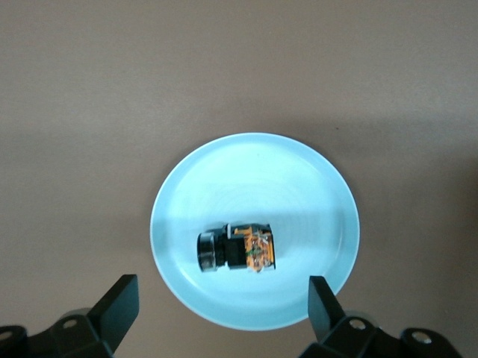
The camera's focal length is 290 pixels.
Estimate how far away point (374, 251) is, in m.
0.278
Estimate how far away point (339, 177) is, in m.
0.250
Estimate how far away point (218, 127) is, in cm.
26.0
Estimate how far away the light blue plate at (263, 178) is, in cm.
26.7
